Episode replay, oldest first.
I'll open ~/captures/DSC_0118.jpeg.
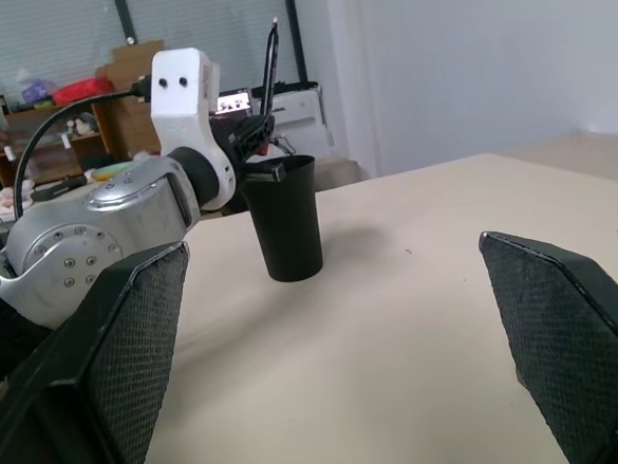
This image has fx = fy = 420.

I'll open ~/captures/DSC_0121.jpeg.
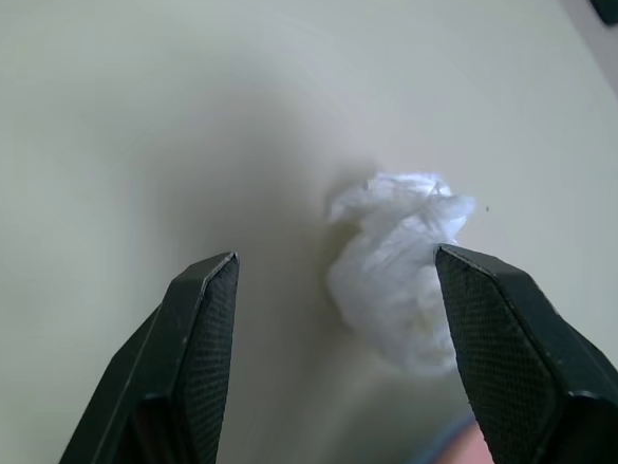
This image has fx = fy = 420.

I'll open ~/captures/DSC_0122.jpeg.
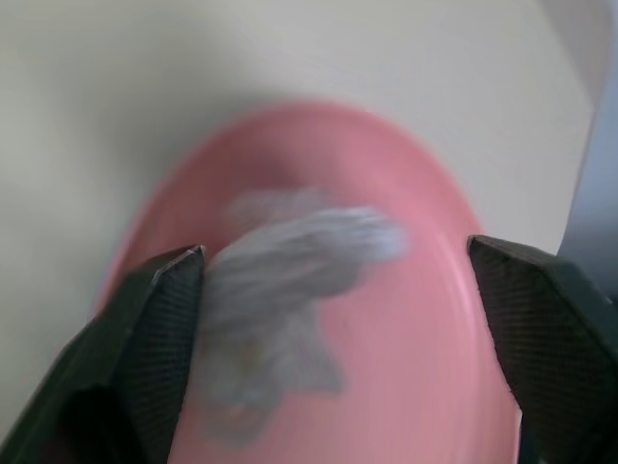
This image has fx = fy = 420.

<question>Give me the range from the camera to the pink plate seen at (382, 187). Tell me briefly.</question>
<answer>Estimated at 6.8 in.</answer>
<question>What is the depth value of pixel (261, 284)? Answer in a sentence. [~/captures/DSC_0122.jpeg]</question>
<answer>It's about 3.8 in away.</answer>
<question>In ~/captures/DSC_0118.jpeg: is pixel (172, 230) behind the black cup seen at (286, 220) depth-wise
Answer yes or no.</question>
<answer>no</answer>
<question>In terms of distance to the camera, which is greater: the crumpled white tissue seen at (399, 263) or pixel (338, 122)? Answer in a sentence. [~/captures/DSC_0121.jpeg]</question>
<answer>I think pixel (338, 122).</answer>
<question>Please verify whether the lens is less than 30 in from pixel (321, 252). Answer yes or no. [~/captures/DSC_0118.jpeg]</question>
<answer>yes</answer>
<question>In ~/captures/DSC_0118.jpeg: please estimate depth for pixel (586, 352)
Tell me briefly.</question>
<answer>Around 2.7 in.</answer>
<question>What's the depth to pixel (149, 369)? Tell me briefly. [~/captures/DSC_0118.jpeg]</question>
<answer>Somewhere near 2.9 in.</answer>
